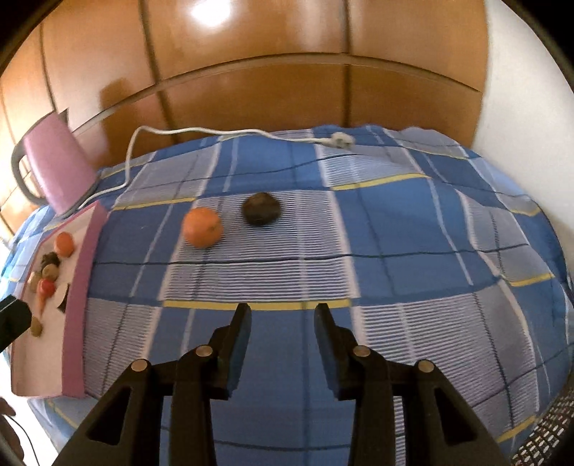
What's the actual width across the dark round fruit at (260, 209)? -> Close to 1.5 inches.
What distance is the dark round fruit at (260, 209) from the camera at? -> It's about 8.6 inches away.
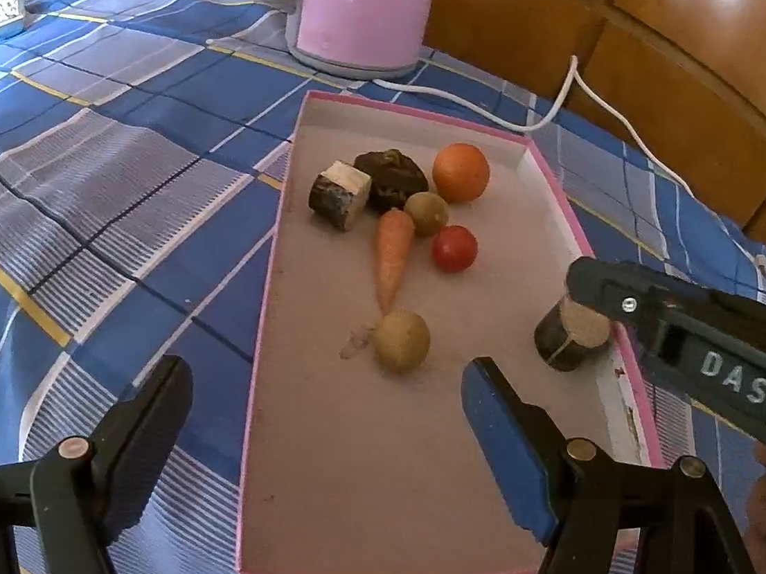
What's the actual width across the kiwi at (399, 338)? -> Close to 1.0 inches.
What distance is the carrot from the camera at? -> It's about 8.7 inches away.
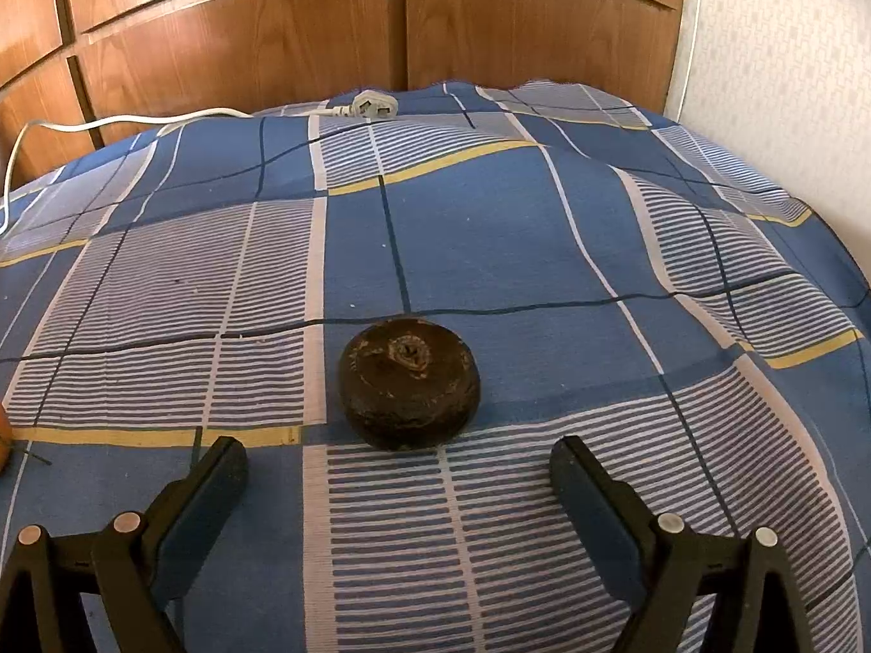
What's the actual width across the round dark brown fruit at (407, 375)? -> Close to 1.6 inches.
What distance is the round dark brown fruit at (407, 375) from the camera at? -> It's about 4.2 inches away.
